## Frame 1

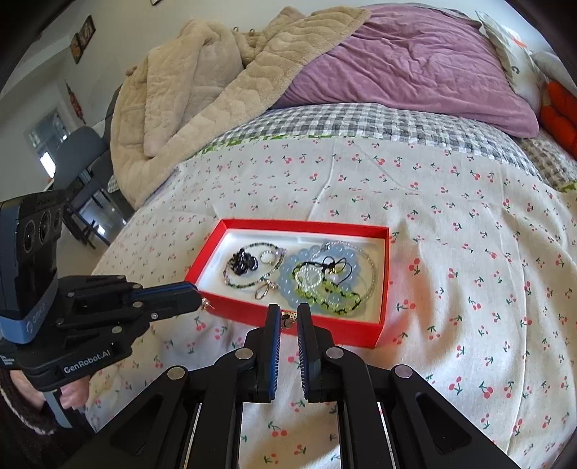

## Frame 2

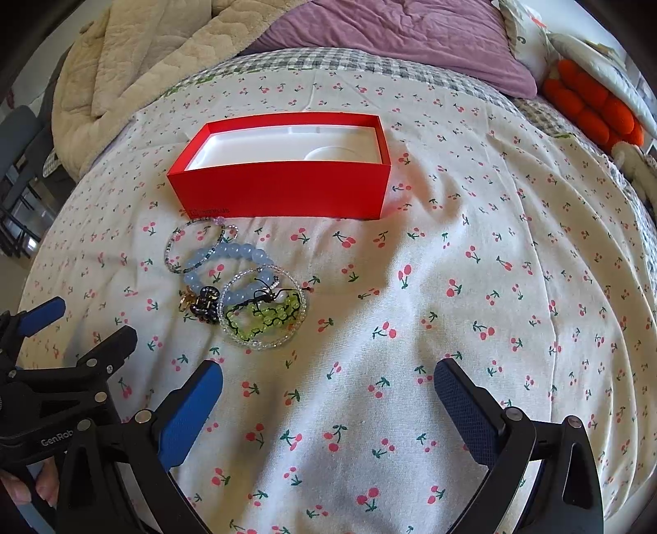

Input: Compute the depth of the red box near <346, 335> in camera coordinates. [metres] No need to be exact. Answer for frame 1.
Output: about 0.16 m
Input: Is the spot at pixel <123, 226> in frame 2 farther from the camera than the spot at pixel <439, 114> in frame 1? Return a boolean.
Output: false
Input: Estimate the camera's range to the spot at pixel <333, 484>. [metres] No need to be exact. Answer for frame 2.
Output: about 0.12 m
